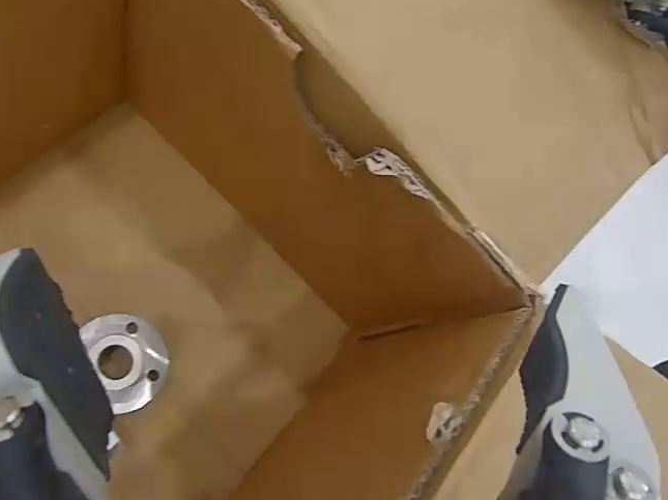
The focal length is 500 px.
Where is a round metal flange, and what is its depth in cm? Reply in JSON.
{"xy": [125, 350], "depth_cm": 27.6}
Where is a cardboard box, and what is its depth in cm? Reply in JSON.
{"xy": [286, 99], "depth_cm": 22.3}
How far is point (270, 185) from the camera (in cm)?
28.4
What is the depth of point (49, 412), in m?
0.082
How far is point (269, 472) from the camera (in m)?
0.272
